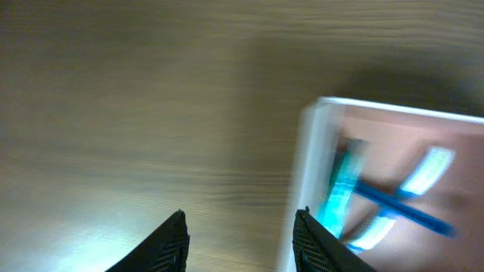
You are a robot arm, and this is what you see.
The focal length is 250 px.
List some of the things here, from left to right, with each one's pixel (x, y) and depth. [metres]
1. teal marker: [331, 216], 0.239 m
2. white box: [397, 137], 0.229 m

